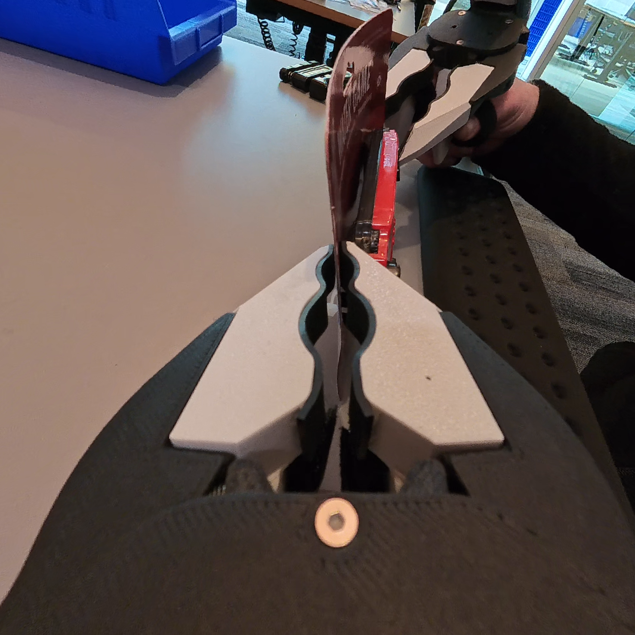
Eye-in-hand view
Is the camera closer to point (407, 432) than to point (151, 38)? -> Yes
Depth estimate for point (87, 295), please. Tell me briefly. -> About 20.5 cm.
Is point (209, 178) or is point (13, 44) the farther one from the camera? Answer in a sentence. -> Point (13, 44) is more distant.
So how far away from us is point (493, 184) in this picture? Tell me briefly. -> Close to 35.0 cm.
In this photo, does point (587, 349) lie less than 110 cm from the point the shot was taken from? -> No
Distance of point (493, 184) relative to point (87, 295)? Tell me briefly. -> About 37.6 cm.
